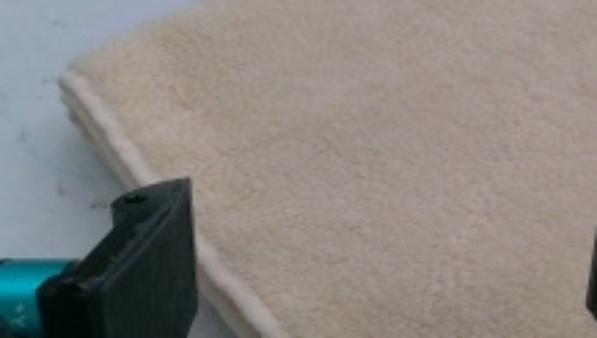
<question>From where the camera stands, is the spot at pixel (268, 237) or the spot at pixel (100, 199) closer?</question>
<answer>Closer: the spot at pixel (268, 237)</answer>
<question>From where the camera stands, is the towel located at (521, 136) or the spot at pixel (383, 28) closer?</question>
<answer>Closer: the towel located at (521, 136)</answer>
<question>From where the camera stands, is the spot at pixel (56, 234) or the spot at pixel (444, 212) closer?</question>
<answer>Closer: the spot at pixel (444, 212)</answer>
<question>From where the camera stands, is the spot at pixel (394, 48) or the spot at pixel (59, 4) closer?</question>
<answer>Closer: the spot at pixel (394, 48)</answer>
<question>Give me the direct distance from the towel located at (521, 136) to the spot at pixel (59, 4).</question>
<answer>Somewhere around 20 cm.</answer>
